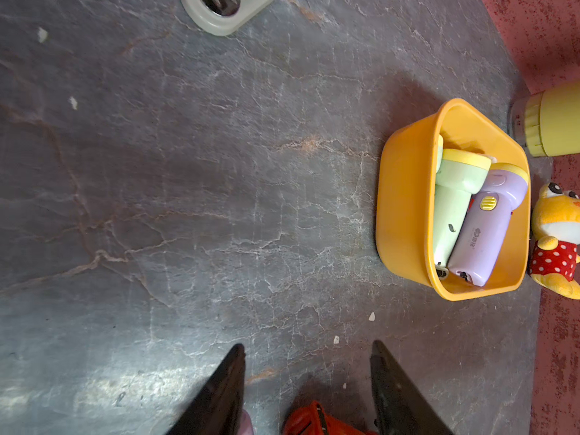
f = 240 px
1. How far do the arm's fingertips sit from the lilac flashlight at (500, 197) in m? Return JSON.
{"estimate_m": 0.257}
